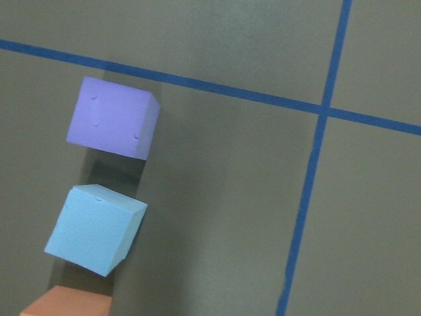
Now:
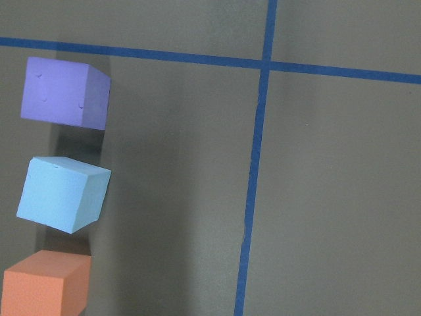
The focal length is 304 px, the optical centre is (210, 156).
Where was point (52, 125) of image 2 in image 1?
[89, 150]
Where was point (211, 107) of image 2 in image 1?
[263, 148]
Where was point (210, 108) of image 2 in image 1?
[262, 149]
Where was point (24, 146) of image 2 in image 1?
[56, 167]
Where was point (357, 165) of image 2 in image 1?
[410, 225]
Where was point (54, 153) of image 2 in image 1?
[87, 181]
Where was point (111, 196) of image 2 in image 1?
[145, 232]
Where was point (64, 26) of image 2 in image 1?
[117, 46]
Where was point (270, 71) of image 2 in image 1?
[328, 117]
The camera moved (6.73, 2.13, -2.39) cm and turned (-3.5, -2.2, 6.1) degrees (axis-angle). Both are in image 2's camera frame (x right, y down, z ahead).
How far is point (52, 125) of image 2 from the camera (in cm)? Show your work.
In image 1: (89, 150)
Lens distortion: small
Corrected for the turn = (89, 150) rotated by (3.5, 2.2, -6.1) degrees = (101, 144)
Disparity in x = 101 − 52 = 49 px
Pixels from centre = 101 − 210 = -109 px
Depth = (focal length × move right − pixels from centre × move ahead) ÷ disparity = (304 × 6.73 − (-109) × (-2.39)) ÷ 49 = (2045.92 − 260.51) ÷ 49 = 1785.41 ÷ 49 = 36.4 cm
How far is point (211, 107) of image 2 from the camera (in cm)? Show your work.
In image 1: (263, 148)
Lens distortion: small
Corrected for the turn = (263, 148) rotated by (3.5, 2.2, -6.1) degrees = (273, 123)
Disparity in x = 273 − 211 = 62 px
Pixels from centre = 273 − 210 = 63 px
Depth = (focal length × move right − pixels from centre × move ahead) ÷ disparity = (304 × 6.73 − 63 × (-2.39)) ÷ 62 = (2045.92 − (-150.57)) ÷ 62 = 2196.49 ÷ 62 = 35.4 cm
